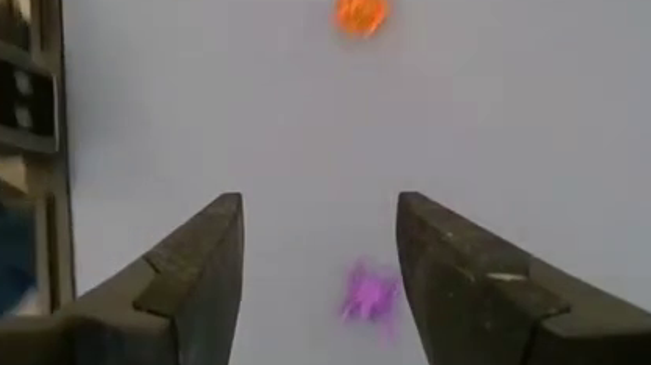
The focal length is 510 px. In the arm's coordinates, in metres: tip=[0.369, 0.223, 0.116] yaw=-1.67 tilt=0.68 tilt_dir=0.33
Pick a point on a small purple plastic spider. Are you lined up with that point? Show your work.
Small purple plastic spider: at (373, 287)
Where the gripper would land if lowered straight down: (387, 239)
Gap right in the image ≈ -0.006 m
Gap up in the image ≈ -0.019 m
Image right, in the arm's axes = (cos(yaw), sin(yaw)) = (cos(-1.67), sin(-1.67)) = (-0.099, -0.995)
Image up, in the arm's axes = (-sin(yaw), cos(yaw)) = (0.995, -0.099)
Move = gap right × image right + gap up × image up = -0.006 × (-0.099, -0.995) + (-0.019) × (0.995, -0.099) = (-0.018, 0.008) m
Target = tip + move = (0.369, 0.223) + (-0.018, 0.008) = (0.351, 0.231) m
Length of the move = √((-0.018)² + 0.008²) = 0.01970 m
Lined up (within 0.02 m)? 0.01970 < 0.02, so yes
